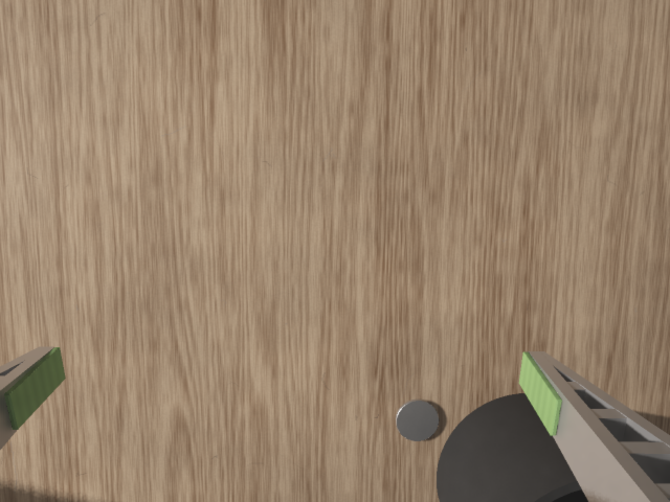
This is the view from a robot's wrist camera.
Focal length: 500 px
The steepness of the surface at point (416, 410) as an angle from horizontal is 0°.
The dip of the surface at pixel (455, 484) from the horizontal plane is 89°.
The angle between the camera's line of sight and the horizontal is 83°.
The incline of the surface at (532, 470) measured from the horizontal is 89°.
